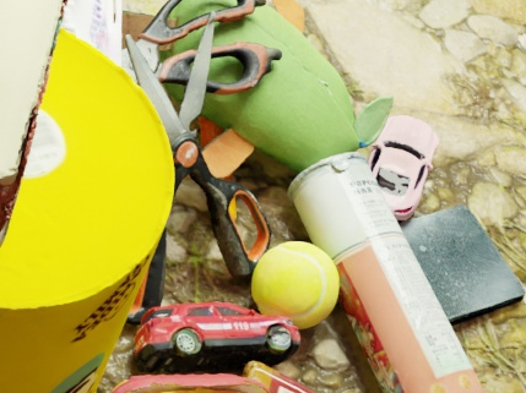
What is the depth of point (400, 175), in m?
0.941
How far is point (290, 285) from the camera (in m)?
0.802
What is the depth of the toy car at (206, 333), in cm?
79.5
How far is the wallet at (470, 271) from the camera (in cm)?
93.1
